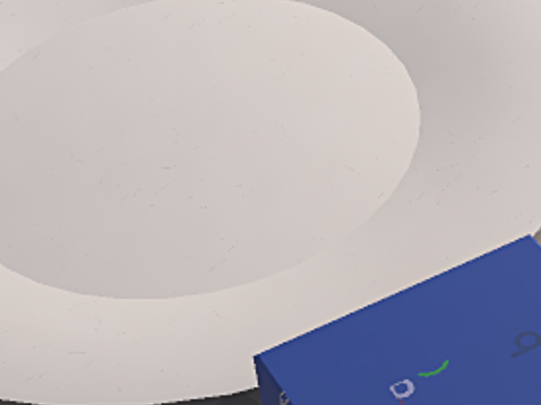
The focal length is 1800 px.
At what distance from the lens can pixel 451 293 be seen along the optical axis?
0.355 metres

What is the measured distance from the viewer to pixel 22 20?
1.895 feet

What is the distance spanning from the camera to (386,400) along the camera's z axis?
0.336m

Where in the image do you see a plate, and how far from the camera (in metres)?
(168, 132), 0.531 metres

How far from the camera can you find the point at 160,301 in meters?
0.477

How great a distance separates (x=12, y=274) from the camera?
492 mm
